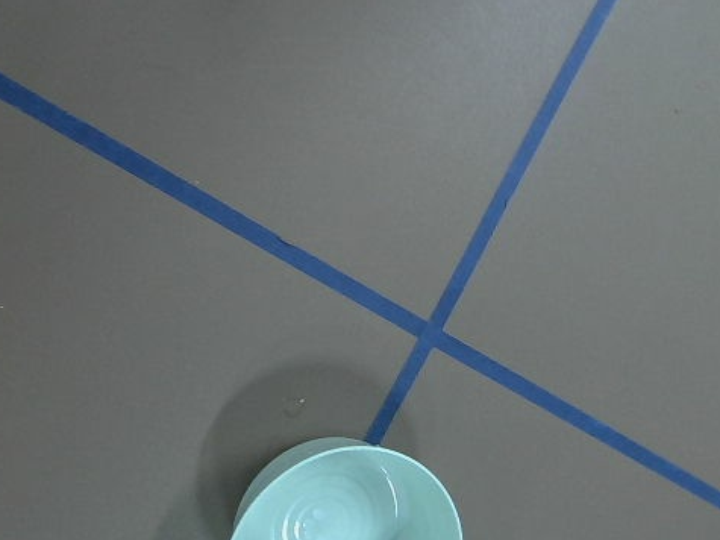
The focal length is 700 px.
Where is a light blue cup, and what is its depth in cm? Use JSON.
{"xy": [347, 530], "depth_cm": 37.9}
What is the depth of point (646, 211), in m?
0.415
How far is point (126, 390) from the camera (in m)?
0.346
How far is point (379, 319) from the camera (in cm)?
37.8
